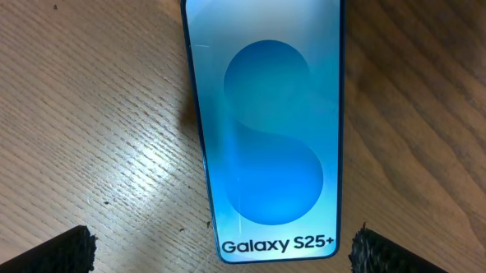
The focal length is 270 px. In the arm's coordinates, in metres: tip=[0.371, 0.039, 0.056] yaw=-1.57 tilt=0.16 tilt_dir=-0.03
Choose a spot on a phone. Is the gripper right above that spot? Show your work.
Phone: at (266, 43)
Where the gripper would land: (222, 178)
Offset right in the picture ~ 0.020 m
Offset up in the picture ~ 0.071 m
Picture right, in the arm's axes = (cos(yaw), sin(yaw)) = (cos(-1.57), sin(-1.57)) = (0.001, -1.000)
Picture up, in the arm's axes = (-sin(yaw), cos(yaw)) = (1.000, 0.001)
Move = offset right * picture right + offset up * picture up = 0.020 * (0.001, -1.000) + 0.071 * (1.000, 0.001) = (0.071, -0.020) m
Target = tip + move = (0.371, 0.039) + (0.071, -0.020) = (0.442, 0.019) m
Distance to move = sqrt(0.071**2 + (-0.020)**2) = 0.074 m
Lined up (within 0.02 m)? 0.074 >= 0.02, so no
